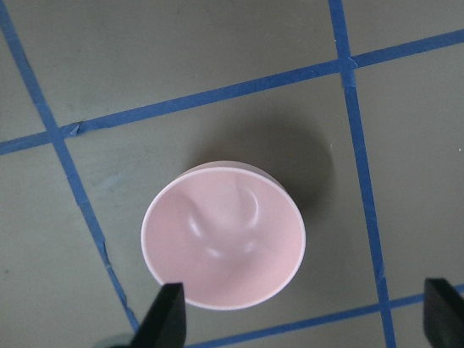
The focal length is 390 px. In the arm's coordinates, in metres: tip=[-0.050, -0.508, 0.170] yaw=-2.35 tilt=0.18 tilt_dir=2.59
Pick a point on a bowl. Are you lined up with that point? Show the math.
Bowl: at (223, 230)
Where the gripper would land: (280, 161)
Offset right in the picture: about -0.051 m
Offset up in the picture: about -0.060 m
Picture right, in the arm's axes = (cos(yaw), sin(yaw)) = (cos(-2.35), sin(-2.35)) = (-0.703, -0.711)
Picture up, in the arm's axes = (-sin(yaw), cos(yaw)) = (0.711, -0.703)
Move = offset right * picture right + offset up * picture up = -0.051 * (-0.703, -0.711) + (-0.060) * (0.711, -0.703) = (-0.007, 0.078) m
New position = tip + move = (-0.050, -0.508) + (-0.007, 0.078) = (-0.057, -0.430) m
Length of the move = sqrt((-0.007)^2 + 0.078^2) = 0.078 m
Lined up (within 0.02 m)? 0.078 >= 0.02, so no
